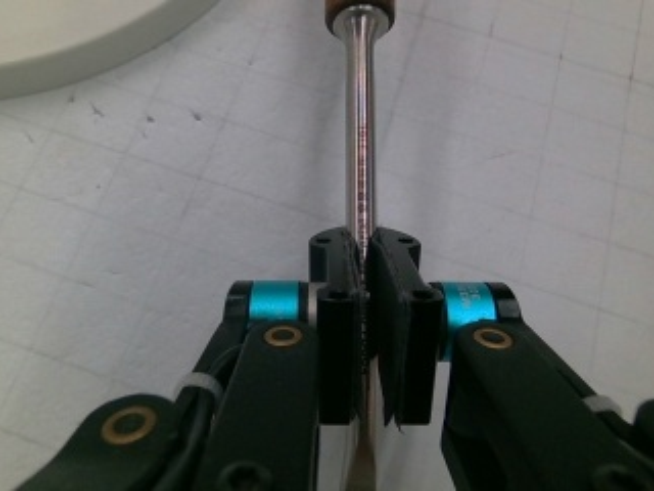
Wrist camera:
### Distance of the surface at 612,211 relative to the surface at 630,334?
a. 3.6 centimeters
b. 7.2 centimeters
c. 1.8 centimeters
a

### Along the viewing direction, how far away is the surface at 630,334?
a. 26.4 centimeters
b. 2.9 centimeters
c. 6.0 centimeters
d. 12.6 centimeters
d

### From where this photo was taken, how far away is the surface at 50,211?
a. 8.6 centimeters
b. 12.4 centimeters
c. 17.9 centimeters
b

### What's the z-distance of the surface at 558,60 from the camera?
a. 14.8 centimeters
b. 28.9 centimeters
a

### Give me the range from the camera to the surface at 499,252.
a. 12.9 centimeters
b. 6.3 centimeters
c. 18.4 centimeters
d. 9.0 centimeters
a

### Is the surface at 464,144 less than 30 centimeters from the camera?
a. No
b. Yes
b

